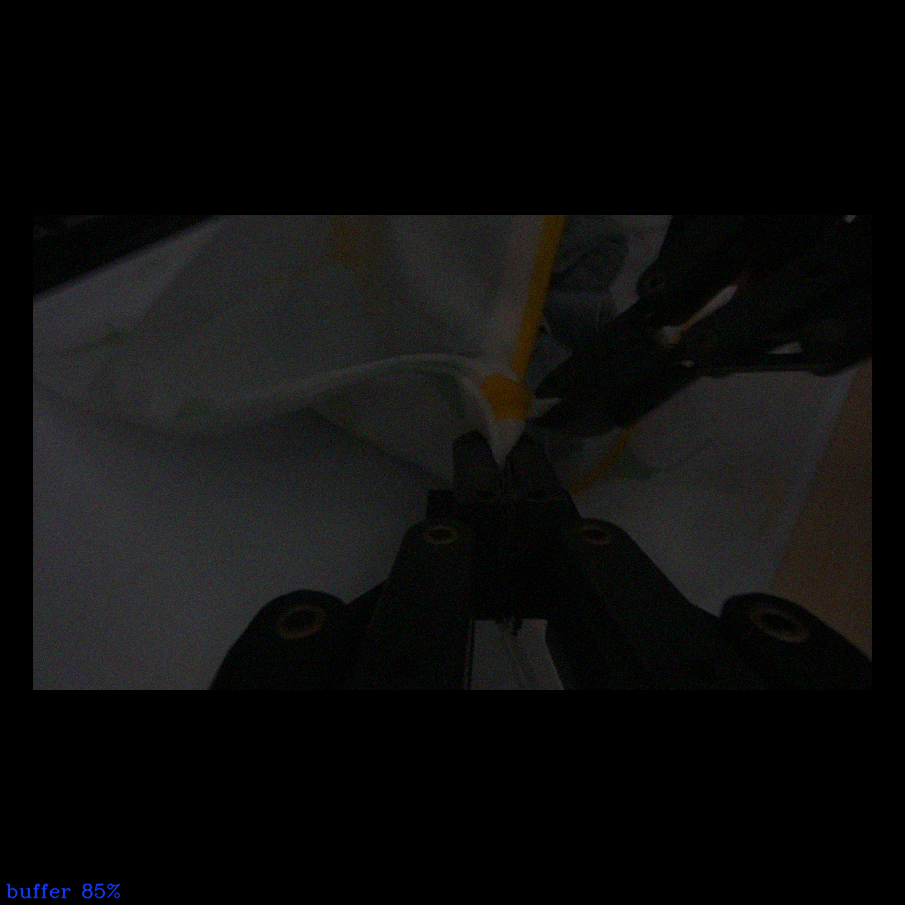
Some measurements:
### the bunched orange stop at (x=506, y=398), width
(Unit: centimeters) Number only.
1.2

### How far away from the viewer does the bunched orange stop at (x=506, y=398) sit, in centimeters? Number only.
10.5

